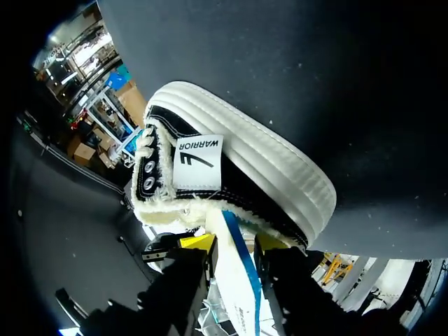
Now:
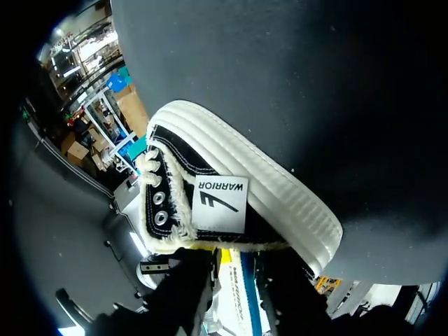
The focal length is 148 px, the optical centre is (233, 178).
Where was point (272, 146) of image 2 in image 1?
[247, 102]
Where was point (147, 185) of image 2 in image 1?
[141, 158]
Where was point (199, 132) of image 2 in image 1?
[184, 103]
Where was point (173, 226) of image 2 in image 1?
[157, 188]
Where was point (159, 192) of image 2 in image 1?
[150, 161]
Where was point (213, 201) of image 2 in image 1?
[191, 160]
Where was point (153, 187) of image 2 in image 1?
[146, 159]
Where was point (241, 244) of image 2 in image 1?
[217, 201]
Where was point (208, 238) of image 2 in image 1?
[186, 196]
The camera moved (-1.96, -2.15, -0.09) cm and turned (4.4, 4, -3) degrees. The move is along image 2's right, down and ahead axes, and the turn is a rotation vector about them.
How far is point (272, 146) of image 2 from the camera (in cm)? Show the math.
Match in image 1: (247, 102)
Lens distortion: too large to triangulate
Depth by eye ≈ 9.1 cm
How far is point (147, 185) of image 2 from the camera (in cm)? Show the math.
Match in image 1: (141, 158)
Lens distortion: too large to triangulate
Depth by eye ≈ 11.5 cm
